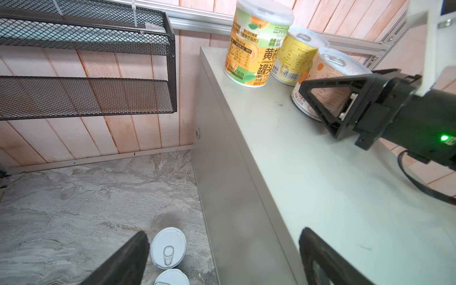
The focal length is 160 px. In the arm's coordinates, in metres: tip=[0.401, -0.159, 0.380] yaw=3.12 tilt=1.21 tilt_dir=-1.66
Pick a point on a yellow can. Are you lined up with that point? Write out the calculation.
Yellow can: at (303, 42)
Where the gripper would land if lowered straight down: (217, 247)
Error right in the picture ≈ 0.112 m
Error up in the picture ≈ 0.235 m
Picture right, in the arm's axes = (cos(yaw), sin(yaw)) = (cos(3.12), sin(3.12)) = (-1.000, 0.022)
Picture up, in the arm's axes = (-sin(yaw), cos(yaw)) = (-0.022, -1.000)
Move = error right × picture right + error up × picture up = 0.112 × (-1.000, 0.022) + 0.235 × (-0.022, -1.000) = (-0.117, -0.233) m
Goal = tip + move = (0.401, -0.159) + (-0.117, -0.233) = (0.284, -0.392) m
Length of the move = √((-0.117)² + (-0.233)²) = 0.261 m
Lined up (within 0.02 m)? 0.261 ≥ 0.02, so no
